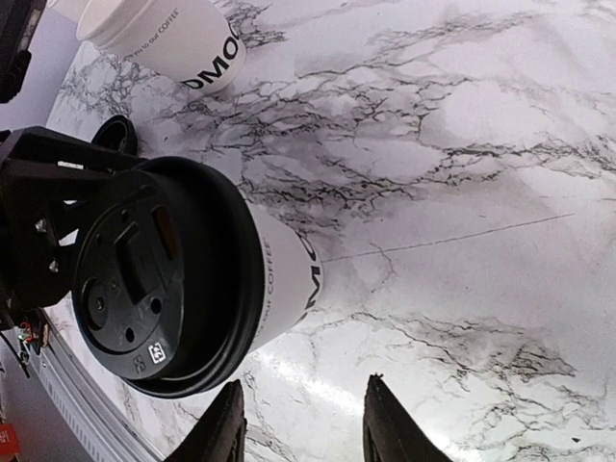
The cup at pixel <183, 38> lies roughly 230 mm from the fingertips.
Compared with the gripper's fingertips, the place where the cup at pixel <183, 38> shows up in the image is higher.
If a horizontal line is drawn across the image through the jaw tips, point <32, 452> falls below it.
